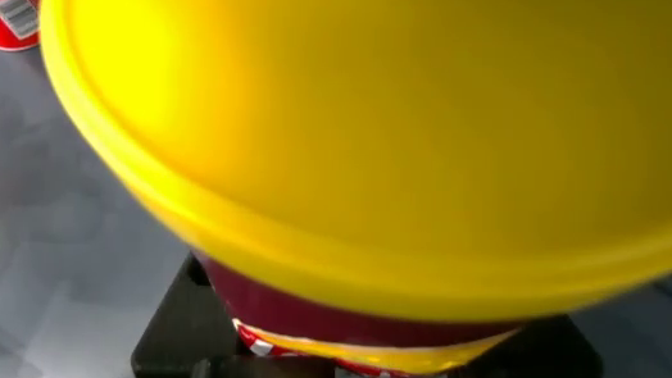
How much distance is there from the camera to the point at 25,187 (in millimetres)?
259

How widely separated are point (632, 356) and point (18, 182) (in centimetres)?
36.4

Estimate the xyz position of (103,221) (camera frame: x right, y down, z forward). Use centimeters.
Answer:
(-14.2, 2.0, 24.7)

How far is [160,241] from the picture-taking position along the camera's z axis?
0.790 ft

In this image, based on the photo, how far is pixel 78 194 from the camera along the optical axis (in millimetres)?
256

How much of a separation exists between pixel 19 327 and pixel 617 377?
11.96 inches

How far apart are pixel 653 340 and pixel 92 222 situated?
310 mm

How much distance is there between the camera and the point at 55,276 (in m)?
0.23

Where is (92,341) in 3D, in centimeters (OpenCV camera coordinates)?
(-12.8, 8.0, 21.4)

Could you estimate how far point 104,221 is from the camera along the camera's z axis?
247 mm

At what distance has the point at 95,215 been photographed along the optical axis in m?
0.25

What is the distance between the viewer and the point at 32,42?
1.038 ft

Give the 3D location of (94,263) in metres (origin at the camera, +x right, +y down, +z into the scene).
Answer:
(-0.140, 0.043, 0.235)

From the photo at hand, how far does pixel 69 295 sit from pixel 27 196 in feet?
0.26

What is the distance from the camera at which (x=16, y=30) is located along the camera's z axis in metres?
0.30

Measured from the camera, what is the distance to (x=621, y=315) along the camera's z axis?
22.5 cm
